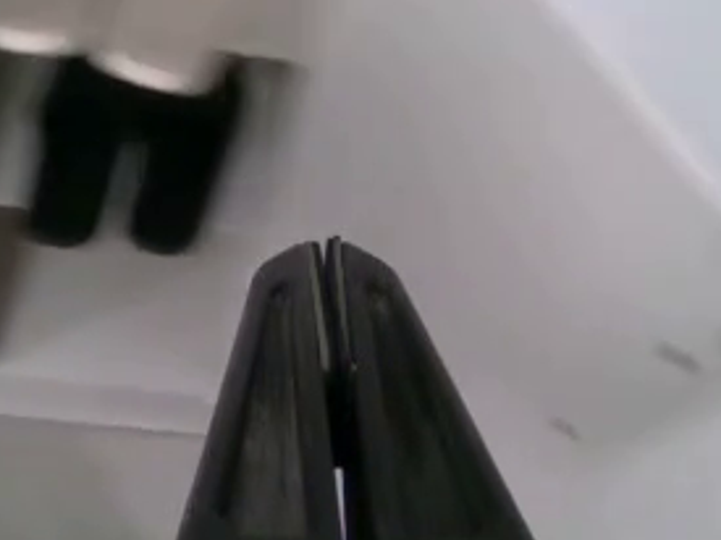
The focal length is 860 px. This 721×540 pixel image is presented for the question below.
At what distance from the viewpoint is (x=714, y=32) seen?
0.83 m

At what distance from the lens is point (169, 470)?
1061mm

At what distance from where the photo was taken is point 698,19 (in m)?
0.82

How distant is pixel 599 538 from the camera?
1137 mm

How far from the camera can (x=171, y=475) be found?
1.06 m
